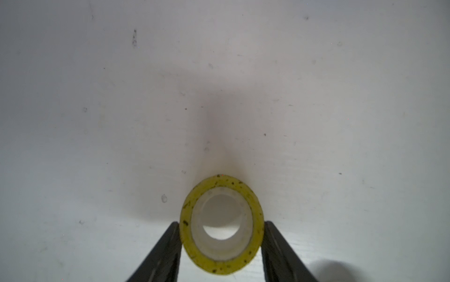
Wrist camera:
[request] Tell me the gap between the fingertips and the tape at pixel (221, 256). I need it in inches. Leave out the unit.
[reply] 0.5
